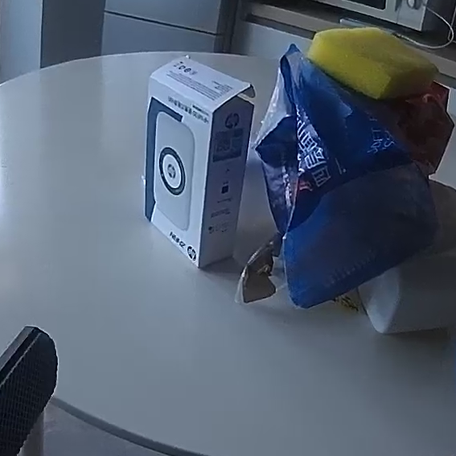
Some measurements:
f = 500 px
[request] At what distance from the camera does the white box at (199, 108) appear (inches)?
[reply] 11 inches or so.
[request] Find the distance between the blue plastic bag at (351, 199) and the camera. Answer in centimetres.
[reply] The blue plastic bag at (351, 199) sits about 26 centimetres away.
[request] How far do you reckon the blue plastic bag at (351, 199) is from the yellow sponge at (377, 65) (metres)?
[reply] Somewhere around 0.08 metres.
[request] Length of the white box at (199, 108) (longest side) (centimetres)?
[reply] My estimate is 13 centimetres.
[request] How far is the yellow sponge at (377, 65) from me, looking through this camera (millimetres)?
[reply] The camera is 272 millimetres from the yellow sponge at (377, 65).
